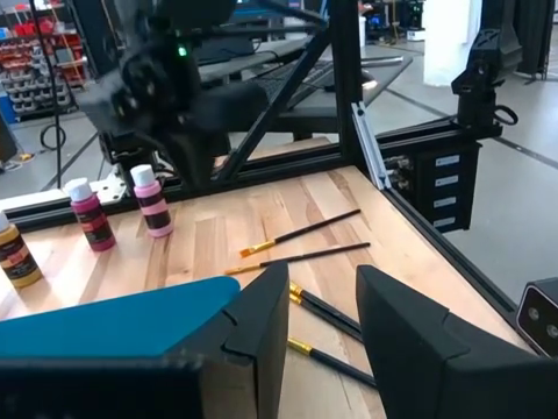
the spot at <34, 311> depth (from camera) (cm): 43
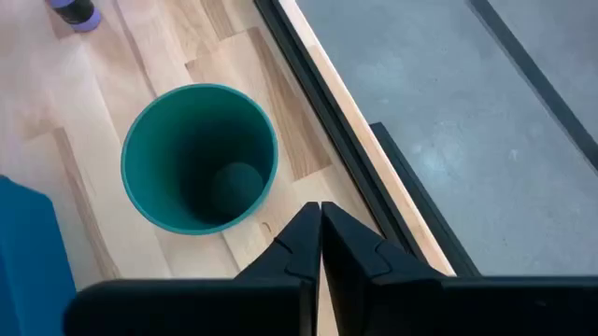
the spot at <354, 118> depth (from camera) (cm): 29
